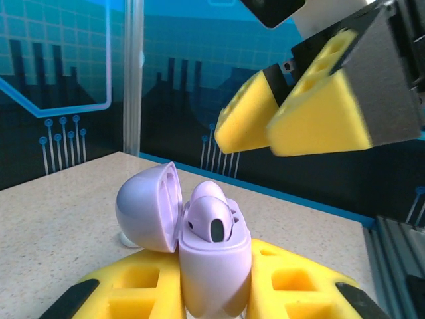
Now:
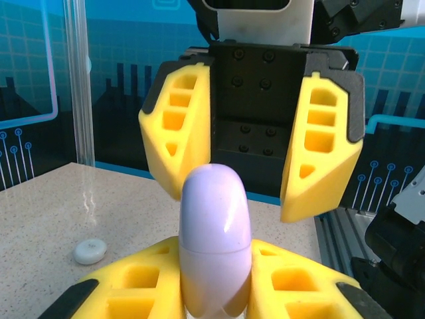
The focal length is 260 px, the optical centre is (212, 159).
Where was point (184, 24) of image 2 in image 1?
[237, 20]
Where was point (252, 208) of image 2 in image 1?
[295, 211]
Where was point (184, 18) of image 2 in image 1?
[238, 14]
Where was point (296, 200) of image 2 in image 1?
moved
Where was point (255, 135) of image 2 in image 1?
moved
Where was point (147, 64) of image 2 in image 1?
[197, 60]
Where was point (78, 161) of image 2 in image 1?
[124, 150]
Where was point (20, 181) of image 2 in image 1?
[74, 164]
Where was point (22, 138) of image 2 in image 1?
[78, 124]
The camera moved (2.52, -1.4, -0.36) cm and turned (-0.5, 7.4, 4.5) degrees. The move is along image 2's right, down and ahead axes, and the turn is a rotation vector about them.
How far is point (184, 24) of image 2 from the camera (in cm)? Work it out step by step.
Same point in image 1: (237, 20)
Lens distortion: small
Without the rotation = (237, 20) rotated by (0.5, -7.4, -4.5) degrees = (192, 17)
Parallax in x = 192 - 184 = 8 px, too small to triangulate
Depth by eye ≈ 63.7 cm
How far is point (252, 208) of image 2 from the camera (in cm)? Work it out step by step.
Same point in image 1: (295, 211)
Lens distortion: small
Without the rotation = (295, 211) rotated by (0.5, -7.4, -4.5) degrees = (263, 202)
Parallax in x = 263 - 252 = 11 px
Pixels from centre = 263 - 212 = 51 px
Depth = (focal length * move right - pixels from centre * move ahead) / parallax = (260 * 2.52 - 51 * (-0.36)) / 11 = (655.2 - (-18.36)) / 11 = 673.56 / 11 = 61.2 cm
